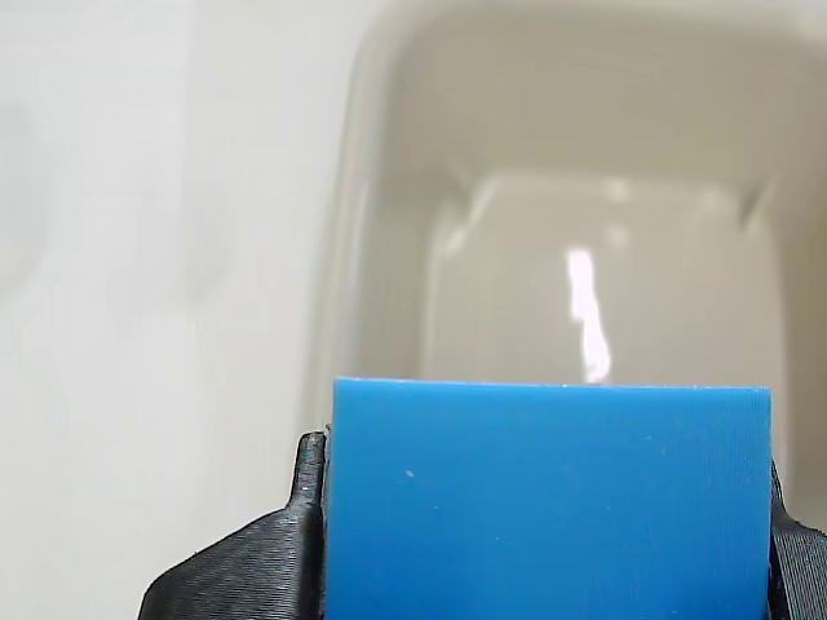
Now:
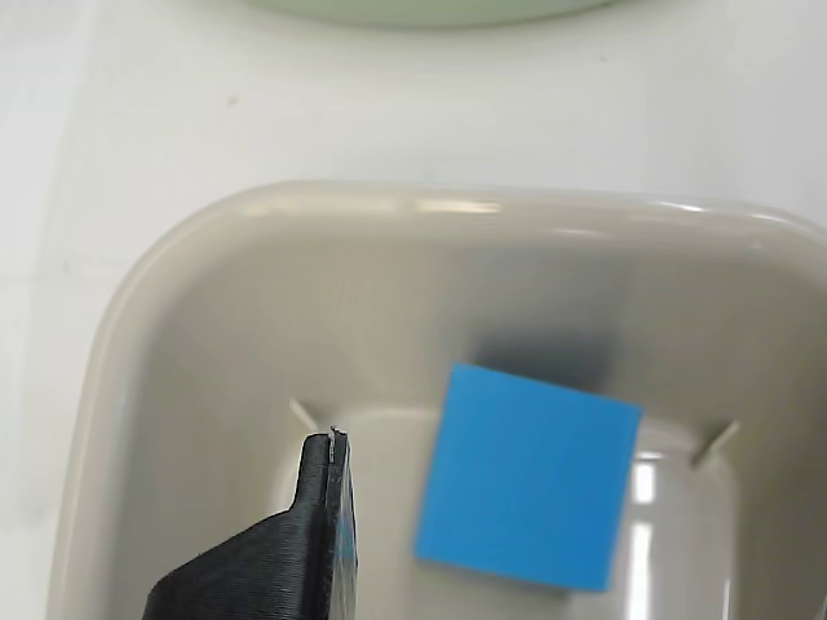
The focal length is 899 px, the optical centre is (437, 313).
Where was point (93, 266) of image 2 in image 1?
[253, 88]
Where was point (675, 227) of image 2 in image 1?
[737, 37]
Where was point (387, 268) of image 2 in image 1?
[551, 55]
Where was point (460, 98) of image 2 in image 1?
out of view
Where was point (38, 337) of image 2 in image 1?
[205, 143]
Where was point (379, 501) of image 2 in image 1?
[513, 249]
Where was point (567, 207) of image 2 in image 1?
[672, 19]
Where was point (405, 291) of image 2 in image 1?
[557, 75]
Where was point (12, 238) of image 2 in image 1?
[170, 70]
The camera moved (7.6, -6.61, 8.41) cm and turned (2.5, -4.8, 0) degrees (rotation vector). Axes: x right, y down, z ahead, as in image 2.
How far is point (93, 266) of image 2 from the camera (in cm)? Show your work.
Match in image 1: (253, 88)
Lens distortion: too large to triangulate
Estimated depth ≈ 30.2 cm
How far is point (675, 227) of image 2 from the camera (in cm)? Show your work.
Match in image 1: (737, 37)
Lens distortion: too large to triangulate
Estimated depth ≈ 19.2 cm
